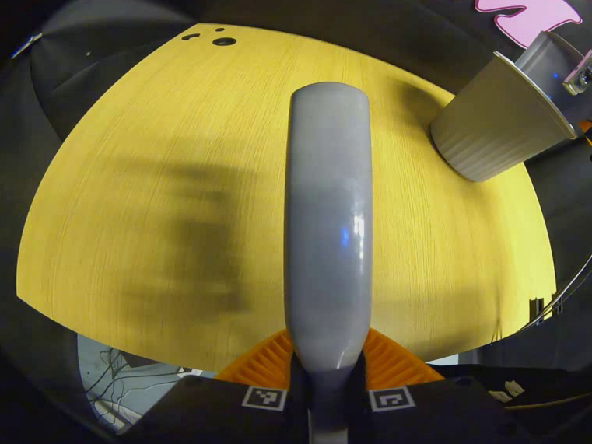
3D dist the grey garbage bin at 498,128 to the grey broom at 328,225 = 367 mm.
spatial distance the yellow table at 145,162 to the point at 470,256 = 451 mm.
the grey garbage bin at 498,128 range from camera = 258 mm.
